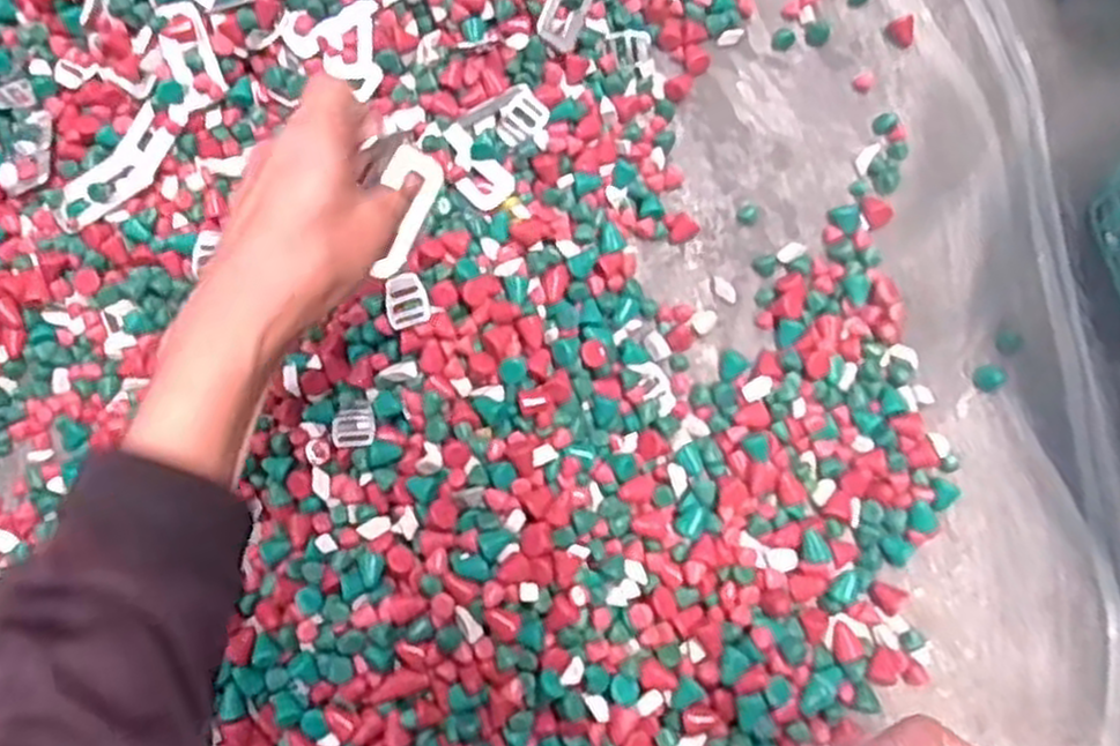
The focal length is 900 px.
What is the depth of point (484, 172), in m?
0.502
